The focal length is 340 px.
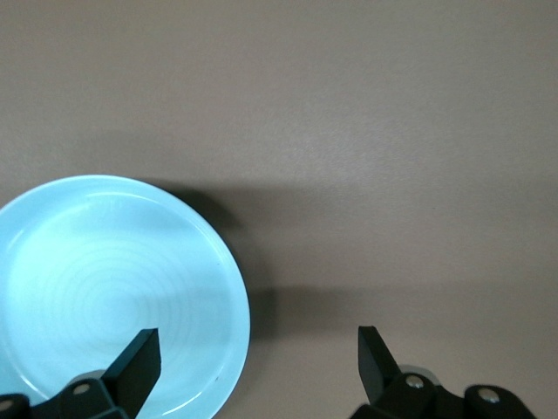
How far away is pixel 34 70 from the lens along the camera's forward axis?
21.8cm

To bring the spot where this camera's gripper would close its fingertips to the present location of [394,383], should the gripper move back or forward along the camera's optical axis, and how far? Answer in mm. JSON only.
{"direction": "back", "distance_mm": 59}

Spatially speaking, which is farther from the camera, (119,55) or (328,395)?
(328,395)

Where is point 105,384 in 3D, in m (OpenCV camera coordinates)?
(-0.059, 0.058, 0.112)

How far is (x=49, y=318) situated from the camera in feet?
0.76

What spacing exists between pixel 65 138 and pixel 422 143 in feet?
0.78

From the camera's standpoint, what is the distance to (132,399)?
0.401 ft

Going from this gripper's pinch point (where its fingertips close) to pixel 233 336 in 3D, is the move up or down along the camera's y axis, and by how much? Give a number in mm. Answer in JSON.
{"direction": "down", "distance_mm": 27}

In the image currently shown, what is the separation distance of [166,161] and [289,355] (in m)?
0.16

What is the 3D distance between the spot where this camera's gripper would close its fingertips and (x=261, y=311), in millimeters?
73

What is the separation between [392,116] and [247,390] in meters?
0.22

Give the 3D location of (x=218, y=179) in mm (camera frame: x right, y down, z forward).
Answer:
(-42, -21, 227)

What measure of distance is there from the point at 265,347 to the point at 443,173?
0.566 feet

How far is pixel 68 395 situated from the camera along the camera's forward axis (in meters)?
0.10

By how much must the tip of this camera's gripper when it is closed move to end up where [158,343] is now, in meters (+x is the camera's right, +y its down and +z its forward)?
(-0.044, -0.001, -0.015)

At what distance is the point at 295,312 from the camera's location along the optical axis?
23.6 cm

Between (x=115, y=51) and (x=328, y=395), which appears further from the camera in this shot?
(x=328, y=395)

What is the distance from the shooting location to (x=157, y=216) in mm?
228

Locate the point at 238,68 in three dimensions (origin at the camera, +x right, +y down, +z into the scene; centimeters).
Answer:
(-2.8, -9.4, 22.1)

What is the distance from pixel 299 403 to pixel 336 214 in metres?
0.14

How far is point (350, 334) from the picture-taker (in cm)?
23.7

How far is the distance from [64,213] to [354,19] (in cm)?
23.2

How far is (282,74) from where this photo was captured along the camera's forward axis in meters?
0.22

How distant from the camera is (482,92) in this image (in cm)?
22.5
